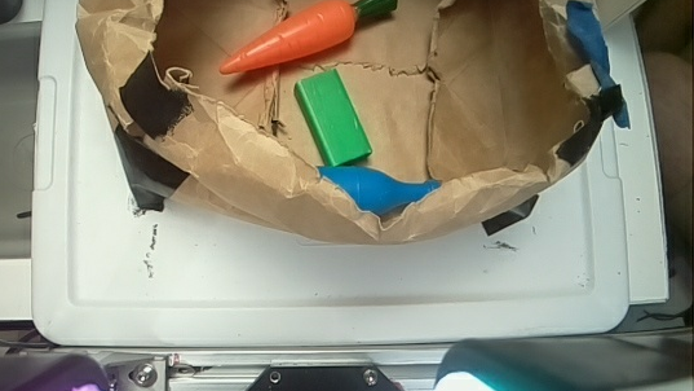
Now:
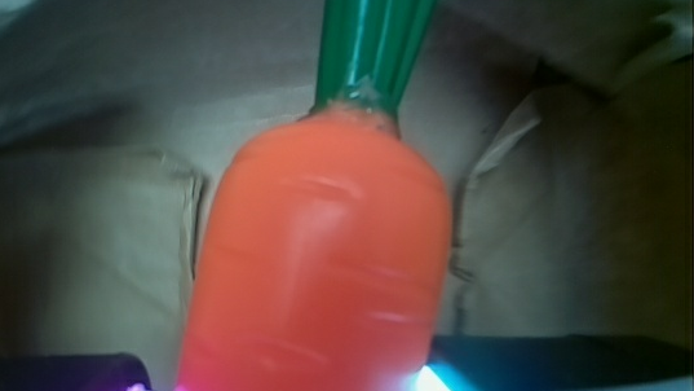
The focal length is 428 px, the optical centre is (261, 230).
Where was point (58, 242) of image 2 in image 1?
[199, 36]
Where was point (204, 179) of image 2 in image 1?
[287, 11]
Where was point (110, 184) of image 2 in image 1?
[234, 8]
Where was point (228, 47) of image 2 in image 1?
out of view
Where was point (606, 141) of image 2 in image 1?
[519, 8]
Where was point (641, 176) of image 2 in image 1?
[538, 23]
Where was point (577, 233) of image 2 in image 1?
[505, 66]
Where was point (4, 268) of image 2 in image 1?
[165, 47]
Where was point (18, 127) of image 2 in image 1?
out of view
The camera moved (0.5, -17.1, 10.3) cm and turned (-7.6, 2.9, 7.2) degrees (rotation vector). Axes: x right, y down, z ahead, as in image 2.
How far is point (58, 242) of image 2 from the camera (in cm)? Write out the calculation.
Same point in image 1: (199, 36)
Lens distortion: small
Without the rotation = (199, 36) rotated by (7.6, -2.9, -7.2) degrees = (142, -28)
Shift in y = -28 - 242 = -270 px
Pixels from centre = -28 - 230 = -258 px
Depth = (focal length * move down - pixels from centre * move ahead) / shift = (428 * (-17.1) - (-258) * 10.3) / (-270) = (-7318.8 - (-2657.4)) / (-270) = -4661.4 / (-270) = 17.3 cm
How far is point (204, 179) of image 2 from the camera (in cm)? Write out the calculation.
Same point in image 1: (287, 11)
Lens distortion: small
Without the rotation = (287, 11) rotated by (7.6, -2.9, -7.2) degrees = (233, -66)
Shift in y = -66 - 179 = -245 px
Pixels from centre = -66 - 230 = -296 px
Depth = (focal length * move down - pixels from centre * move ahead) / shift = (428 * (-17.1) - (-296) * 10.3) / (-245) = (-7318.8 - (-3048.8)) / (-245) = -4270 / (-245) = 17.4 cm
